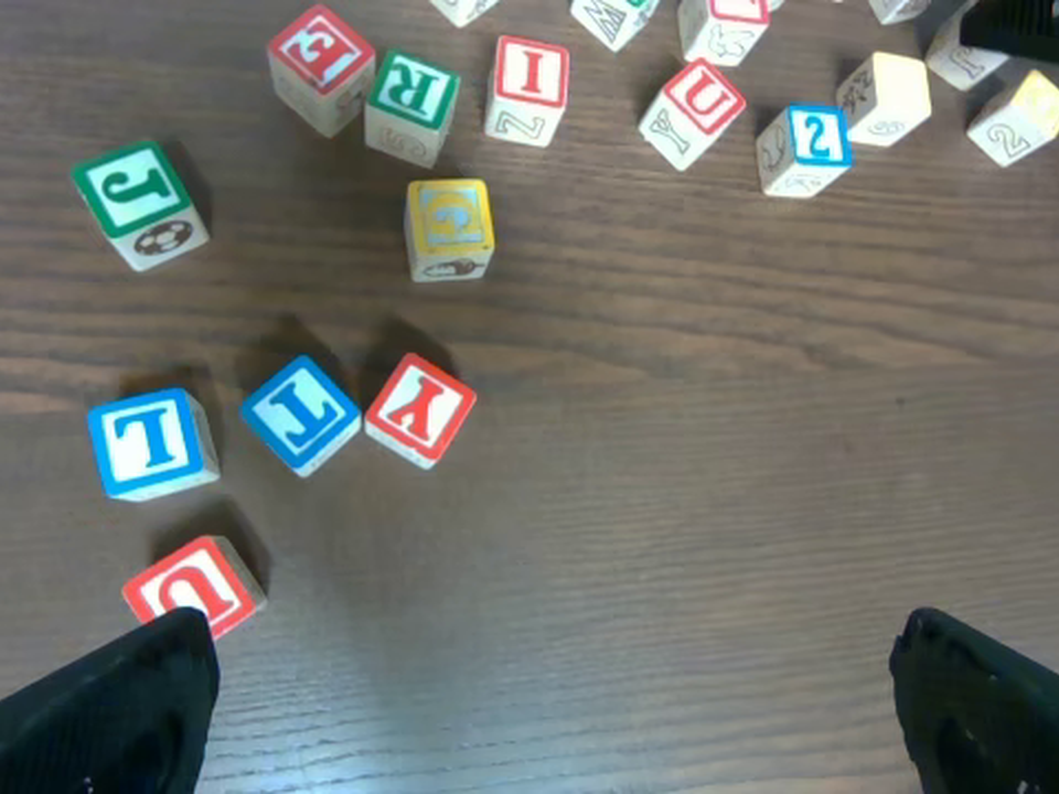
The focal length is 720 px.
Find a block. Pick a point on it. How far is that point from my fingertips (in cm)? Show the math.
Where the fingertips would meet: pixel (540, 651), depth ~ 9.5 cm
Block: pixel (133, 190), depth ~ 24.7 cm
Ahead = object depth - fingertip depth = 24.7 - 9.5 = 15.2 cm
Right of the fingertips ~ -14.3 cm
Down from the fingertips ~ -10.6 cm
Straight-line distance = sqrt(ahead**2 + right**2 + down**2) = sqrt(15.2**2 + (-14.3)**2 + (-10.6)**2) = 23.4 cm
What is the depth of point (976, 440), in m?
0.349
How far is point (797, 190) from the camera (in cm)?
34.2
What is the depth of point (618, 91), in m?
0.338
